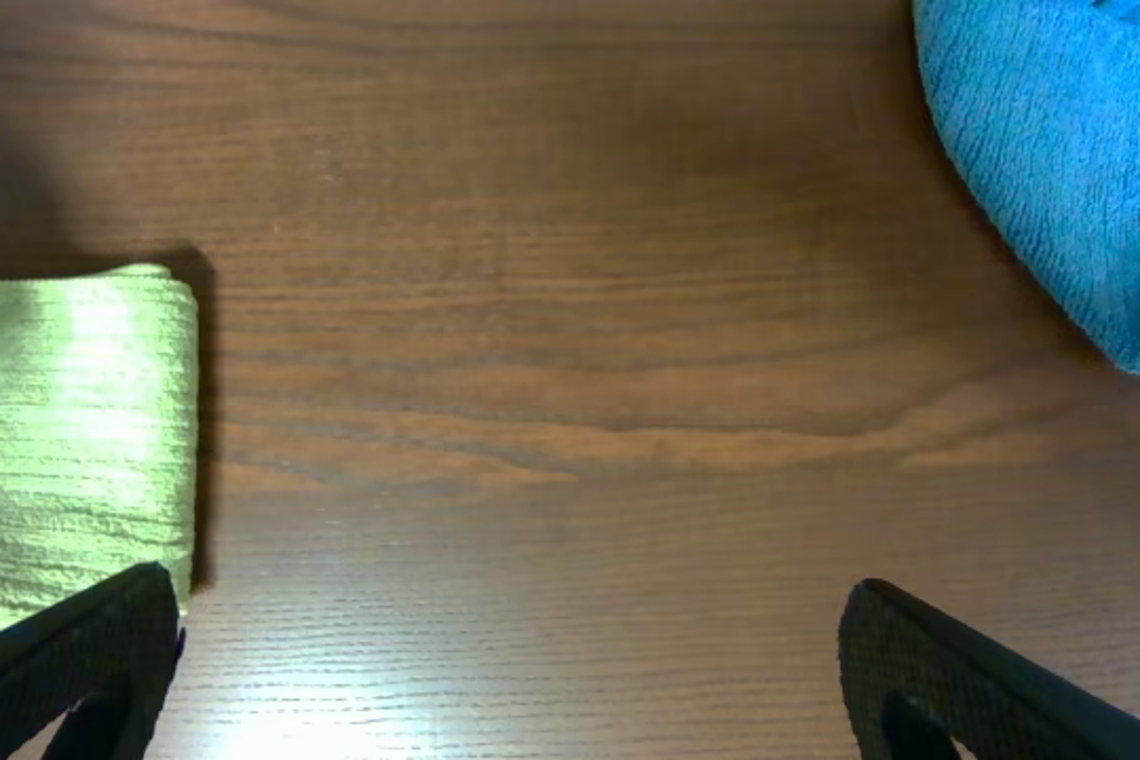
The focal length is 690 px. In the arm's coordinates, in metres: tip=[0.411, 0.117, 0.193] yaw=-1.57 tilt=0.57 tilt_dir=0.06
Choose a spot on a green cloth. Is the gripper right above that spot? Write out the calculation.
Green cloth: pixel (20, 492)
Where the gripper would land: (525, 523)
Offset right in the picture ≈ -0.205 m
Offset up in the picture ≈ 0.012 m
Picture right, in the arm's axes = (cos(yaw), sin(yaw)) = (cos(-1.57), sin(-1.57)) = (0.001, -1.000)
Picture up, in the arm's axes = (-sin(yaw), cos(yaw)) = (1.000, 0.001)
Move = offset right × picture right + offset up × picture up = -0.205 × (0.001, -1.000) + 0.012 × (1.000, 0.001) = (0.012, 0.205) m
Goal = tip + move = (0.411, 0.117) + (0.012, 0.205) = (0.423, 0.322) m
Length of the move = √(0.012² + 0.205²) = 0.205 m
Lined up (within 0.02 m)? 0.205 ≥ 0.02, so no
